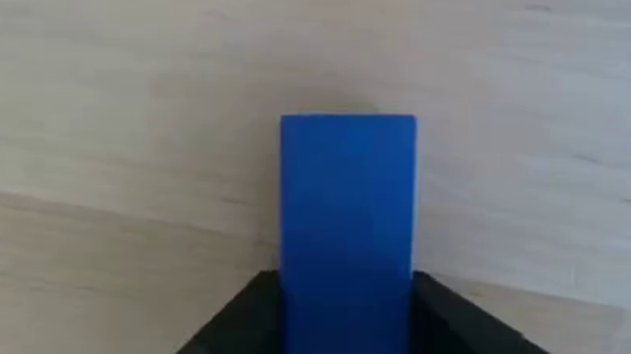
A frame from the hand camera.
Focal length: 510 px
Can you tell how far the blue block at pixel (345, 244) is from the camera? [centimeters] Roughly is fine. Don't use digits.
nine centimetres

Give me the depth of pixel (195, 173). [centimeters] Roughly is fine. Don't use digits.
eleven centimetres

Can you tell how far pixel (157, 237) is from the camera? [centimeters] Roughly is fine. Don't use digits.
eleven centimetres

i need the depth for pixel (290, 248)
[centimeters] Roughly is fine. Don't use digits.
nine centimetres

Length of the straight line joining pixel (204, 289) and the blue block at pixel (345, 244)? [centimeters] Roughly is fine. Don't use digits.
four centimetres

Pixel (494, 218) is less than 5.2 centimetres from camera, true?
no

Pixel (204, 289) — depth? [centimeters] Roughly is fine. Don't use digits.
eleven centimetres

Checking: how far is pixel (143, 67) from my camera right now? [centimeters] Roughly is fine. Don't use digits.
ten centimetres

